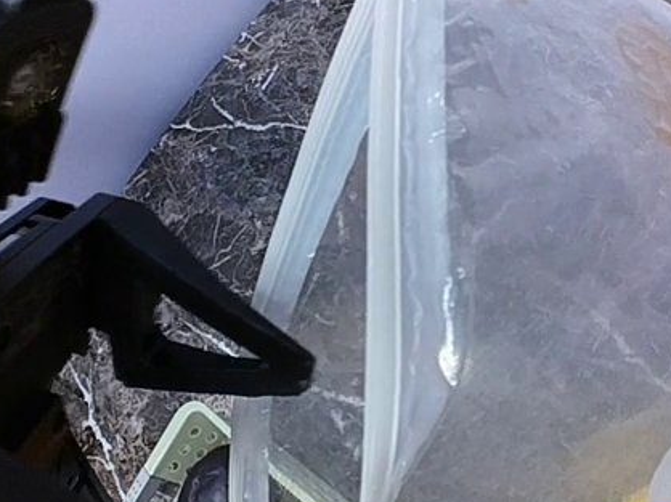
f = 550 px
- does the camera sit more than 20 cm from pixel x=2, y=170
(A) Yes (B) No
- (B) No
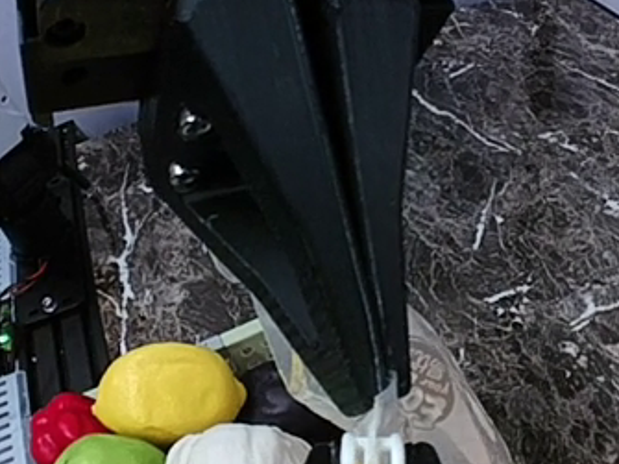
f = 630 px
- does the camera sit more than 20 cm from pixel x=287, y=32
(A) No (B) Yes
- (A) No
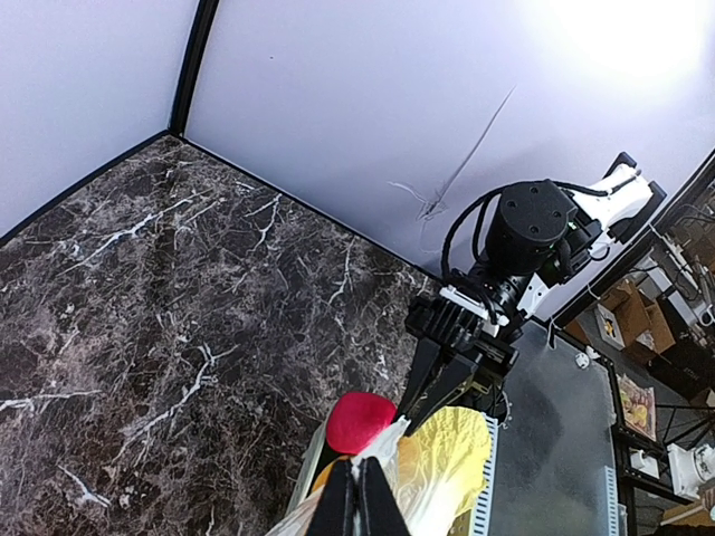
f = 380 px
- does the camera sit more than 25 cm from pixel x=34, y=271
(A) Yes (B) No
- (A) Yes
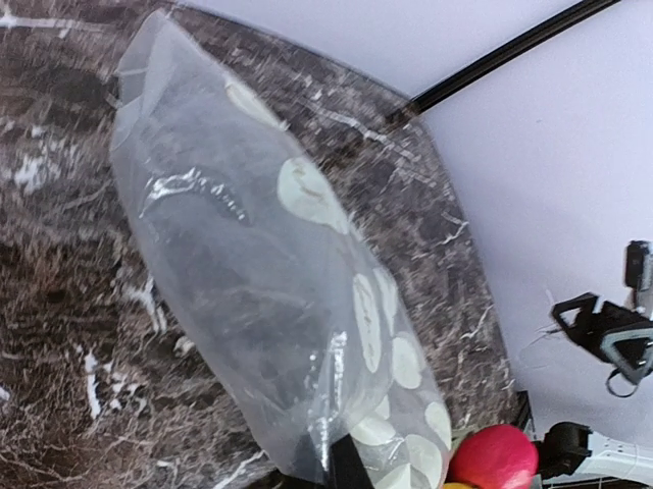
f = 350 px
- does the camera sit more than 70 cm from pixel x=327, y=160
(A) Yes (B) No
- (B) No
